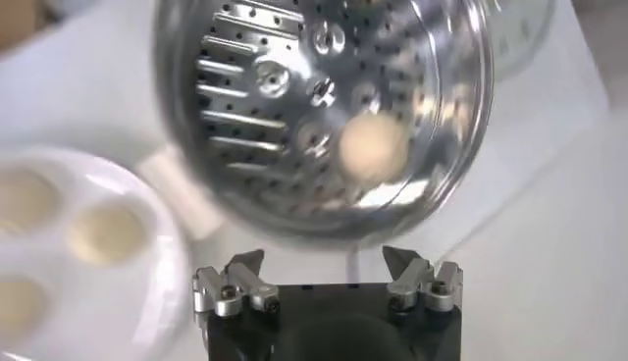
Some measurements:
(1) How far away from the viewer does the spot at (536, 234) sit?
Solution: 62.5 cm
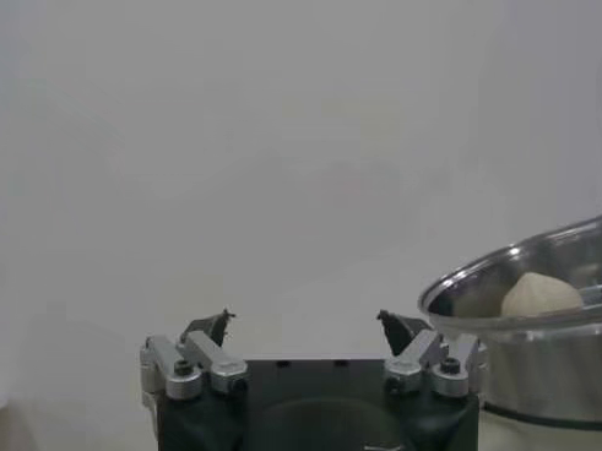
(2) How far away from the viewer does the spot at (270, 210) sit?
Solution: 65.3 cm
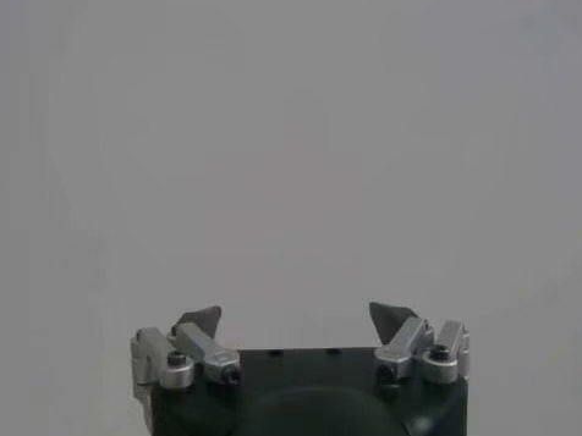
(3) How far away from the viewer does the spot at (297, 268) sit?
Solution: 42.9 cm
